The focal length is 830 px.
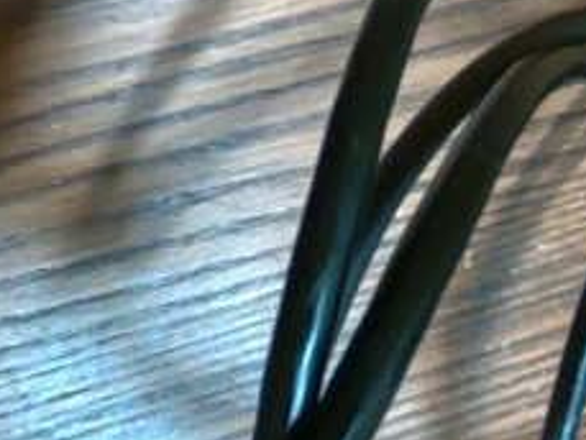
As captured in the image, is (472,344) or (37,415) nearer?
(37,415)

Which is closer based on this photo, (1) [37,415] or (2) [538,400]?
(1) [37,415]

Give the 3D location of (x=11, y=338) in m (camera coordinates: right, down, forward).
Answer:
(-0.039, 0.016, 0.112)

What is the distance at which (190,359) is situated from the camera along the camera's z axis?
12.4cm

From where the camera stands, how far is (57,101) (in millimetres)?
101

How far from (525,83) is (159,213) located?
1.96 inches

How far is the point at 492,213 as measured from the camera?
0.429 ft

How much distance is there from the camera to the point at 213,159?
0.111m

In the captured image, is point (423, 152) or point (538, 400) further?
point (538, 400)

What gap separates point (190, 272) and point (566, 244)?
6.3 cm

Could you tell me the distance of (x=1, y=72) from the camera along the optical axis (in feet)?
0.320

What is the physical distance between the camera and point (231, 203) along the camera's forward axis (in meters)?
0.115

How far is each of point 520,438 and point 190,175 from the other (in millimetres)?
87

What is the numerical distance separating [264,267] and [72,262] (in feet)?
0.090

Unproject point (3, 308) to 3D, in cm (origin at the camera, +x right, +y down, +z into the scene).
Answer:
(-3.9, 1.2, 11.0)

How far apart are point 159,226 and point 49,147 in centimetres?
1.8

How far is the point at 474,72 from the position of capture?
110 mm

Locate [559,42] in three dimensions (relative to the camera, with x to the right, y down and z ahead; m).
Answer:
(0.035, -0.023, 0.114)

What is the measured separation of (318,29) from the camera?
0.356ft

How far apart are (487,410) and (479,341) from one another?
0.016 metres

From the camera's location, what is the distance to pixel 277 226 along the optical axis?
119mm
